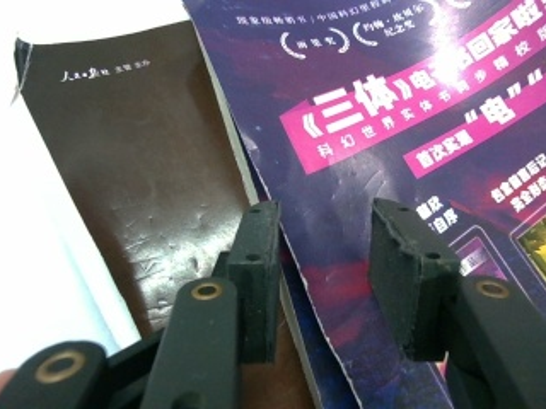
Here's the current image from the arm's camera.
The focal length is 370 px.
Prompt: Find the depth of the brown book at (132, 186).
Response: Looking through the camera, the brown book at (132, 186) is about 12.6 cm away.

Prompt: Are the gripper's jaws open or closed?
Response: Open

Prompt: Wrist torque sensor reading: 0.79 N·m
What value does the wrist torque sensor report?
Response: The wrist torque sensor reports 0.79 N·m.

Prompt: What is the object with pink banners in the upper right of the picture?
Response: A magazine or book

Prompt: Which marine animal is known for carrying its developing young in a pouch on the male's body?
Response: The seahorse

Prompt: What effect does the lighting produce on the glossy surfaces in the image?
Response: Bright, glaring reflections

